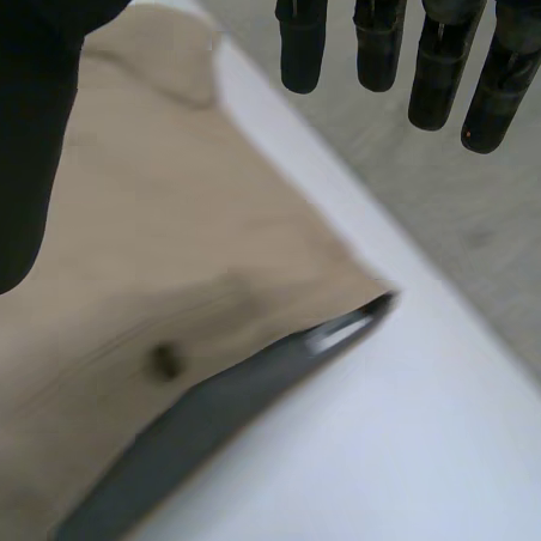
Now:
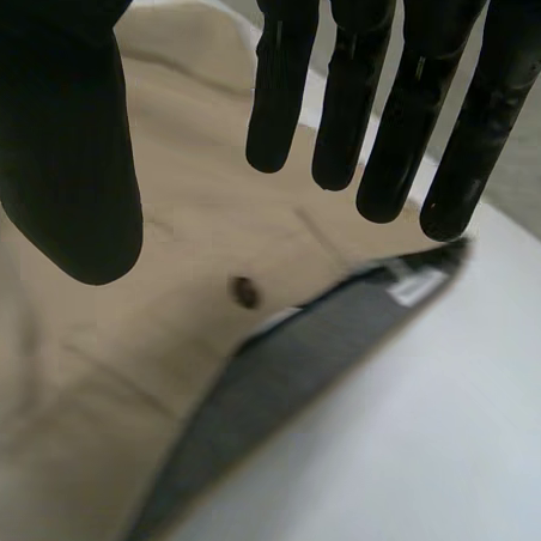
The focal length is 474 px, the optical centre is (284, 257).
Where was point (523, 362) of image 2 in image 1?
[394, 425]
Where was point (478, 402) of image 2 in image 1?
[323, 469]
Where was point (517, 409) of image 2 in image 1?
[368, 481]
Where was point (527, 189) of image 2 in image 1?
[451, 242]
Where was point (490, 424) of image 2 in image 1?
[329, 496]
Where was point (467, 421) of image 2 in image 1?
[302, 491]
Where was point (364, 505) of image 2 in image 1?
out of view
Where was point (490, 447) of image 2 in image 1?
[320, 523]
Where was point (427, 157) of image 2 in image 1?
[361, 194]
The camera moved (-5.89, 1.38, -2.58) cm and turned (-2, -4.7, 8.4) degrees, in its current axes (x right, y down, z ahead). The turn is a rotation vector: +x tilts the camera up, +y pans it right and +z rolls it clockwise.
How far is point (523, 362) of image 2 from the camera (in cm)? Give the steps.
Same point in image 1: (394, 425)
Lens distortion: small
With the camera's turn undone = (394, 425) rotated by (2, 4.7, -8.4) degrees = (457, 390)
Parallax in x = 457 - 523 = -66 px
Pixels from centre = 457 - 284 = 173 px
Depth = (focal length · move right - pixels from centre · move ahead) / parallax = (474 · (-5.89) - 173 · (-2.58)) / (-66) = (-2791.86 - (-446.34)) / (-66) = -2345.52 / (-66) = 35.5 cm
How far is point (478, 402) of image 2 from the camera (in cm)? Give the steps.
Same point in image 1: (323, 469)
Lens distortion: small
With the camera's turn undone = (323, 469) rotated by (2, 4.7, -8.4) degrees = (391, 441)
Parallax in x = 391 - 478 = -87 px
Pixels from centre = 391 - 284 = 107 px
Depth = (focal length · move right - pixels from centre · move ahead) / parallax = (474 · (-5.89) - 107 · (-2.58)) / (-87) = (-2791.86 - (-276.06)) / (-87) = -2515.8 / (-87) = 28.9 cm
